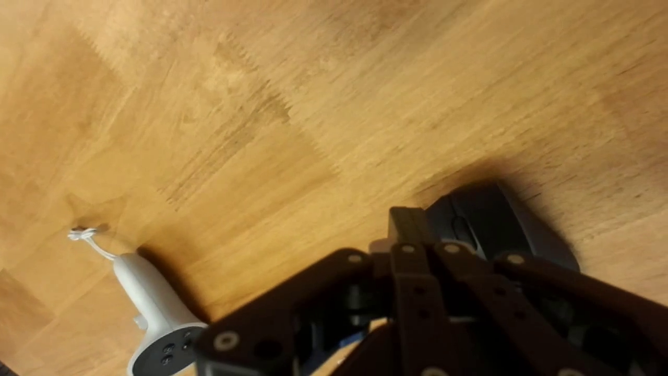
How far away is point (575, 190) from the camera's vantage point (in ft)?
0.649

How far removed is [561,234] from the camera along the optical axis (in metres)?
0.211

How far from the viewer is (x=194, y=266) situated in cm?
32.0

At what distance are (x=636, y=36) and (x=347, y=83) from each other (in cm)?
12.9

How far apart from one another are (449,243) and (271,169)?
148 mm

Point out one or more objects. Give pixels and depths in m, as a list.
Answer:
- mouse (493, 222): 0.194 m

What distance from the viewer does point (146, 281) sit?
312 mm

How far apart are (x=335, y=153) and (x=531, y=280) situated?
0.140 meters

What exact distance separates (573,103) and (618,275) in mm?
104

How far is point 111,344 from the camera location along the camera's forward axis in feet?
1.411

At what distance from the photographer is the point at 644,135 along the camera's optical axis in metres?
0.177

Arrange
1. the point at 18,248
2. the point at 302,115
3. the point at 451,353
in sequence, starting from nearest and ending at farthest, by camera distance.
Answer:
1. the point at 451,353
2. the point at 302,115
3. the point at 18,248

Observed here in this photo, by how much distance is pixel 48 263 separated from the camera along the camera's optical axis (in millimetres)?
388

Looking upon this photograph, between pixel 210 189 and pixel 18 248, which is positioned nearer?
pixel 210 189

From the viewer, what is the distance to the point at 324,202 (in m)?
0.249

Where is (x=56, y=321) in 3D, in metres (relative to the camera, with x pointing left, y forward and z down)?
(0.322, 0.443, 0.152)

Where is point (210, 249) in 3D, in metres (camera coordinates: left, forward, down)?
(0.099, 0.304, 0.047)

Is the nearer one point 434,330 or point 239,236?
point 434,330
